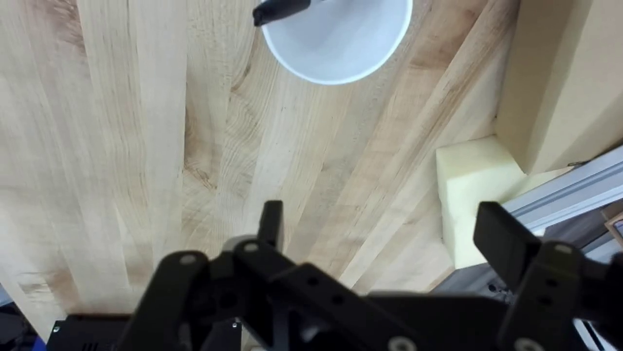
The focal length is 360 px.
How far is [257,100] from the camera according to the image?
14.86 inches

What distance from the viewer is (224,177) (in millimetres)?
460

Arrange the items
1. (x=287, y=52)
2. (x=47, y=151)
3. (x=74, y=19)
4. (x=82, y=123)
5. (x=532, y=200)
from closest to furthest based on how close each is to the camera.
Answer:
(x=287, y=52) < (x=74, y=19) < (x=82, y=123) < (x=47, y=151) < (x=532, y=200)

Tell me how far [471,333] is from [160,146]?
1.300 ft

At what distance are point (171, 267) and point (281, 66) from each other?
0.283 m

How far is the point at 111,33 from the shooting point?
0.307 metres

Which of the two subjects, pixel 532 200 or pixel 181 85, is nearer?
pixel 181 85

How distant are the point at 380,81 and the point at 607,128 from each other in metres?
0.219

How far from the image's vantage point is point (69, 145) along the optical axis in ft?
1.283

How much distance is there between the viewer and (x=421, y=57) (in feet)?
1.194

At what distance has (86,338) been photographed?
0.696m

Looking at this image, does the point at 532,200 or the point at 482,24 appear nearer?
the point at 482,24

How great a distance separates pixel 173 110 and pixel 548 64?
0.352 metres

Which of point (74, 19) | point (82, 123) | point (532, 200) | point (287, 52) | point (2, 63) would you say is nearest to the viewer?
point (287, 52)

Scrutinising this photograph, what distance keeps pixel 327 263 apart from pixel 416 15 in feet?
1.537

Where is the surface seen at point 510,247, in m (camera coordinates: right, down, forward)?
(0.072, 0.026, 0.131)

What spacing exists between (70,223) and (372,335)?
55.0 centimetres

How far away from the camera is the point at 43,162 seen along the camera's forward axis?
1.334 feet

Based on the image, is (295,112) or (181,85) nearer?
(181,85)

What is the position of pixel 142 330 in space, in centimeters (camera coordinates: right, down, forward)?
(-3.9, 3.5, 8.1)

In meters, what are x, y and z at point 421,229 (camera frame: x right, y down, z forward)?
(0.186, 0.092, 0.617)

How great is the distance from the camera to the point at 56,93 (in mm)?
344

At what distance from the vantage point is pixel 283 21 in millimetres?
238
